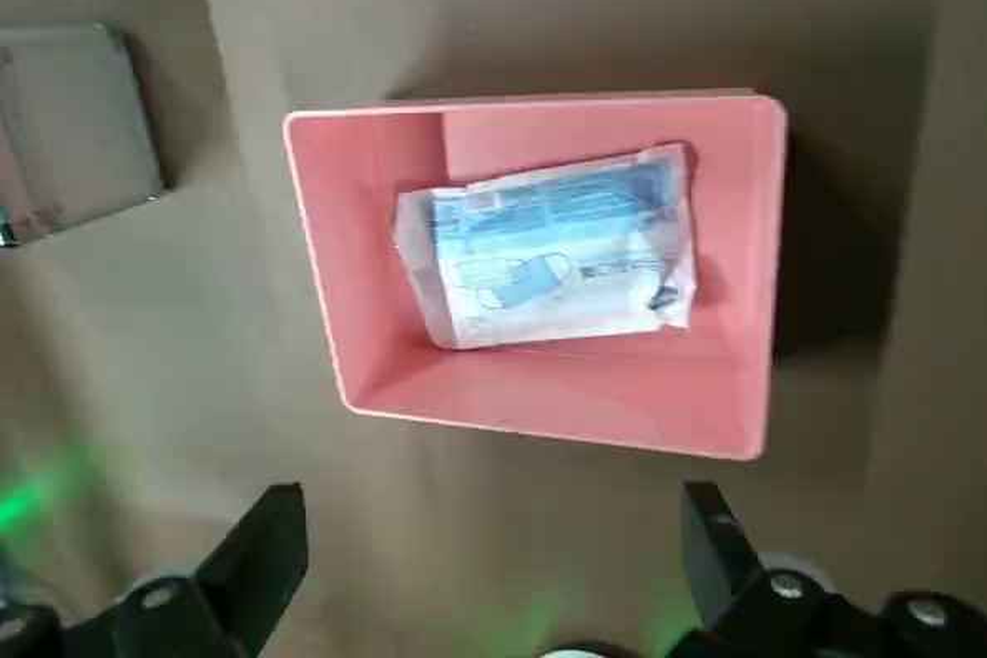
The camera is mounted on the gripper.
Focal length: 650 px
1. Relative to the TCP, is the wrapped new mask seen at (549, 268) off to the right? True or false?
true
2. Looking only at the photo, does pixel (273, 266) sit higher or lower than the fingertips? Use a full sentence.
In the photo, pixel (273, 266) appears higher than the fingertips.
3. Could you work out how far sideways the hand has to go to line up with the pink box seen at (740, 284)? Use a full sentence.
Measured sideways from the fingers, the position of the pink box seen at (740, 284) is 16.2 centimetres right.
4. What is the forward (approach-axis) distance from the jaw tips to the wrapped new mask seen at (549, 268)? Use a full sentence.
For the fingertips to be even with the wrapped new mask seen at (549, 268), the arm must advance 35.3 centimetres.
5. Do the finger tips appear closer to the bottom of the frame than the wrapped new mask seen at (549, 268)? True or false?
True.
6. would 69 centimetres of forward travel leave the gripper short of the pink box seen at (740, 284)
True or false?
false
